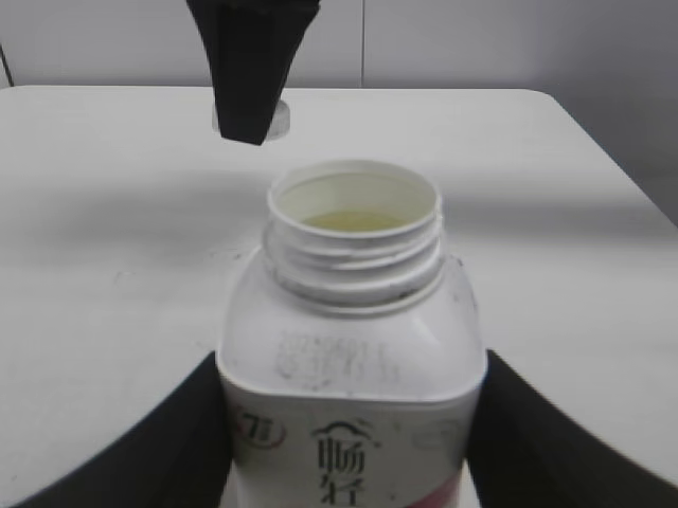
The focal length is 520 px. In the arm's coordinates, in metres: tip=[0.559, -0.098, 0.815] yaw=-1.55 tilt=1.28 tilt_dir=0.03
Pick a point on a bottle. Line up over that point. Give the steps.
Bottle: at (352, 359)
Spot straight below the gripper: (350, 390)
Offset right in the image ~ 0.001 m
Offset up in the image ~ -0.010 m, ignoring height (the point only appears above the landing spot because of the viewpoint)
Image right, in the arm's axes = (cos(yaw), sin(yaw)) = (cos(-1.55), sin(-1.55)) = (0.021, -1.000)
Image up, in the arm's axes = (-sin(yaw), cos(yaw)) = (1.000, 0.021)
Move = offset right * image right + offset up * image up = 0.001 * (0.021, -1.000) + (-0.010) * (1.000, 0.021) = (-0.010, -0.001) m
Target = tip + move = (0.559, -0.098) + (-0.010, -0.001) = (0.549, -0.099) m
Length of the move = sqrt((-0.010)**2 + (-0.001)**2) = 0.010 m
Already lined up (within 0.02 m)? 0.010 < 0.02, so yes
